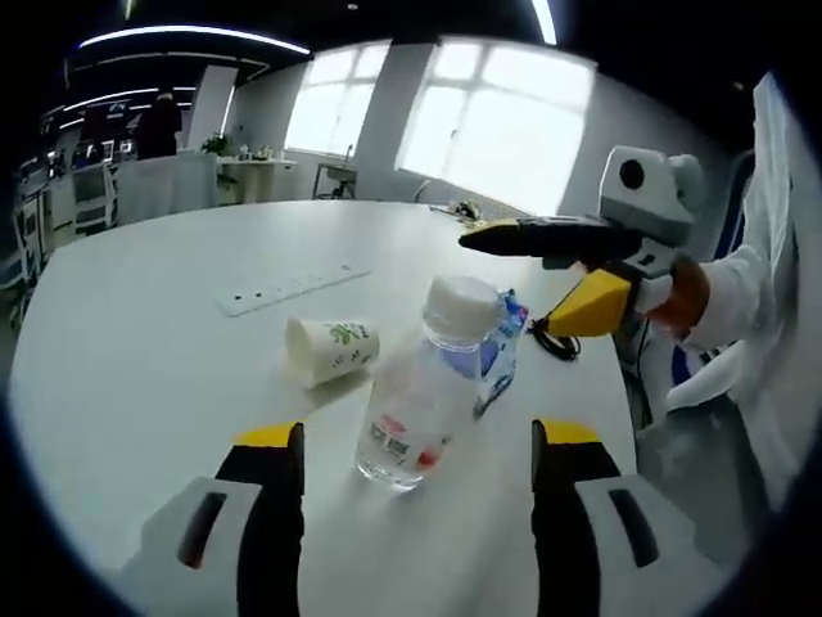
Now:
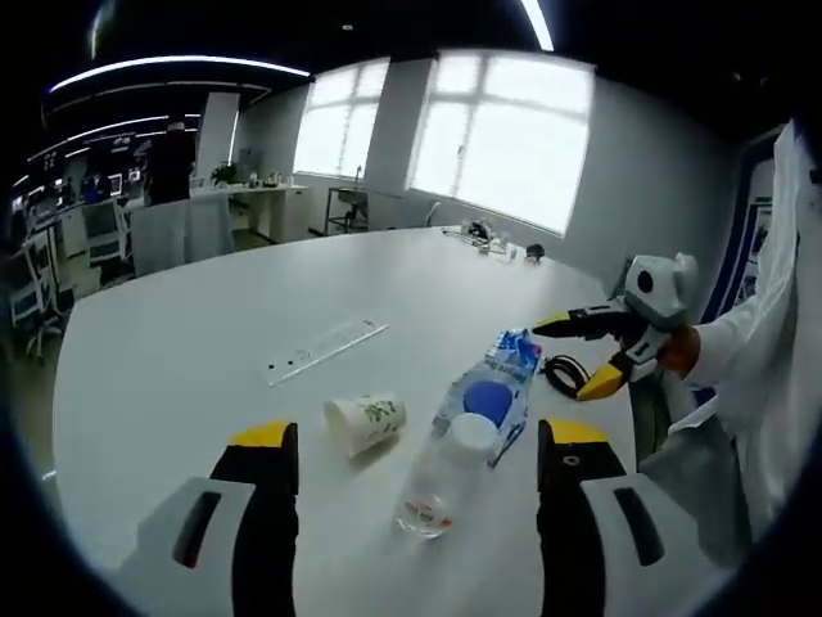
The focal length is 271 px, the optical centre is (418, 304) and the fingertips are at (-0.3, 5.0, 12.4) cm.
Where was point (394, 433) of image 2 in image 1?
[364, 366]
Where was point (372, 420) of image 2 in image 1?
[338, 341]
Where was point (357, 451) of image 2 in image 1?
[318, 381]
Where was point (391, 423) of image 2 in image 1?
[360, 350]
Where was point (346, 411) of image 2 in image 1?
[310, 332]
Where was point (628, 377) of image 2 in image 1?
[636, 295]
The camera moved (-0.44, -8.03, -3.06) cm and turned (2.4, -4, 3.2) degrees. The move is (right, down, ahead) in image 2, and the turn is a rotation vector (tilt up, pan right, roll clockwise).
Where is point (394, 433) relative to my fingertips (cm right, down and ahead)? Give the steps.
Match in image 1: (364, 366)
Lens distortion: too large to triangulate
Depth by eye ≈ 31.1 cm
Right of the camera ≈ -3.0 cm
Down from the camera ≈ 16.1 cm
From the fingertips = (right, down, depth) - fingertips = (-3.0, 16.1, 31.1) - (-0.3, 5.0, 12.4) = (-2.7, 11.1, 18.7) cm
If I closed now, would that point be between the fingertips? no
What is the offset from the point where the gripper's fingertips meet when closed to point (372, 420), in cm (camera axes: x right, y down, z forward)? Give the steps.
Match in image 1: (338, 341)
Lens distortion: too large to triangulate
Depth by eye ≈ 27.8 cm
Right of the camera ≈ -5.1 cm
Down from the camera ≈ 12.7 cm
From the fingertips = (right, down, depth) - fingertips = (-5.1, 12.7, 27.8) - (-0.3, 5.0, 12.4) = (-4.8, 7.7, 15.4) cm
If I closed now, would that point be between the fingertips? no
